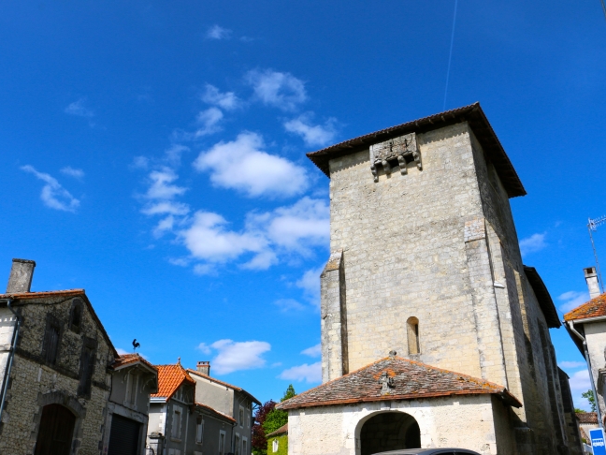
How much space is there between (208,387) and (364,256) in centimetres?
1508

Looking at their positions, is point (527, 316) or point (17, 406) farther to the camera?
point (527, 316)

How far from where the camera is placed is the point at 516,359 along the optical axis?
44.9 feet

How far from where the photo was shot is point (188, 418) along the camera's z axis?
2219cm

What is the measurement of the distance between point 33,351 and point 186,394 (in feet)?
35.9

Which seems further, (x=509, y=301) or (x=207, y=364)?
(x=207, y=364)

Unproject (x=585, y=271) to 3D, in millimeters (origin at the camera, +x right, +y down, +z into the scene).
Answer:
(10632, 1666, 19342)

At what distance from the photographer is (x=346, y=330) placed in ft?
54.5

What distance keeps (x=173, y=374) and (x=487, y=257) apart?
14243 mm

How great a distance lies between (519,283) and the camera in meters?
16.8

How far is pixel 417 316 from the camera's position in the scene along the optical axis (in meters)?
15.8

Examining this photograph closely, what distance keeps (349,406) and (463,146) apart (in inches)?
383

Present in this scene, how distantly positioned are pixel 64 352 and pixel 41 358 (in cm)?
102

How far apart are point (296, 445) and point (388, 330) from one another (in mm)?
5467

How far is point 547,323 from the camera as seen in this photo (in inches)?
931

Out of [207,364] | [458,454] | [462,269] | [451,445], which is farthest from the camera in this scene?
[207,364]

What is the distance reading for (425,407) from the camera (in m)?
10.9

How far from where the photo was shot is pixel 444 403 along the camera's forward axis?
35.3 feet

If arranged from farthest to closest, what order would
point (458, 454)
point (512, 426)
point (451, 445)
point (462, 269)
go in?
point (462, 269), point (512, 426), point (451, 445), point (458, 454)

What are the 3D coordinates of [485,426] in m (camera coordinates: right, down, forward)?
(3.65, 3.96, 10.26)

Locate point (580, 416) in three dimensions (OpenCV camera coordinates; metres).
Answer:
(25.27, 17.16, 46.90)

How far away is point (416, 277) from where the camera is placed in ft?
53.2

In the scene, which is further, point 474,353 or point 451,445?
point 474,353
